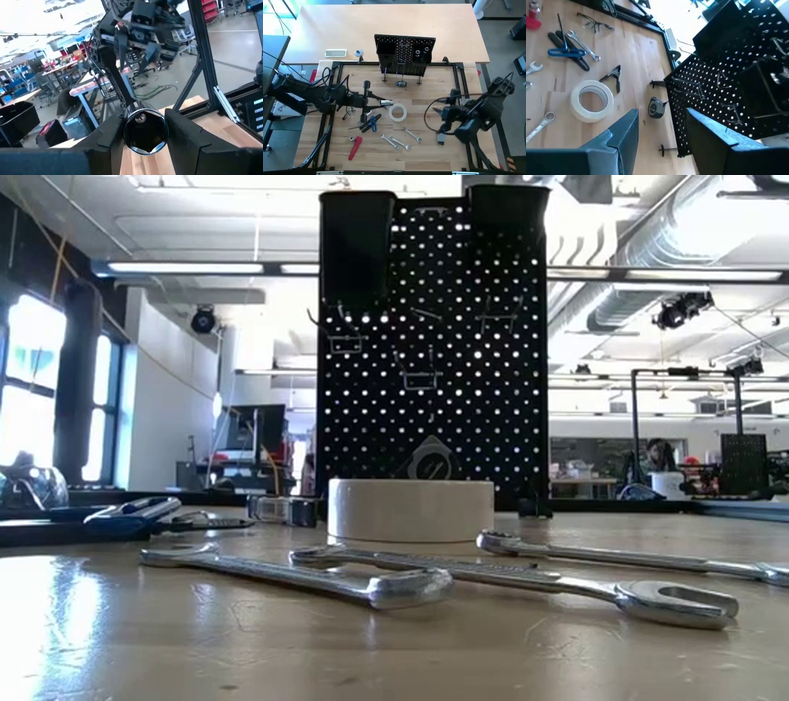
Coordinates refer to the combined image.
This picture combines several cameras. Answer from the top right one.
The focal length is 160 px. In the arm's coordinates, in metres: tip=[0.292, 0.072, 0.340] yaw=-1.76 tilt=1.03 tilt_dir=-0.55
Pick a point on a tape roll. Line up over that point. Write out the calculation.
Tape roll: pixel (590, 99)
Where the gripper would land: (574, 166)
Gap right in the picture ≈ 0.002 m
Gap up in the picture ≈ 0.182 m
Picture right, in the arm's axes = (cos(yaw), sin(yaw)) = (cos(-1.76), sin(-1.76)) = (-0.188, -0.982)
Picture up, in the arm's axes = (-sin(yaw), cos(yaw)) = (0.982, -0.188)
Move = gap right × picture right + gap up × picture up = 0.002 × (-0.188, -0.982) + 0.182 × (0.982, -0.188) = (0.178, -0.036) m
Target = tip + move = (0.292, 0.072) + (0.178, -0.036) = (0.470, 0.036) m
Distance to move = √(0.178² + (-0.036)²) = 0.182 m
Lined up before moving (within 0.02 m)? 0.182 ≥ 0.02, so no
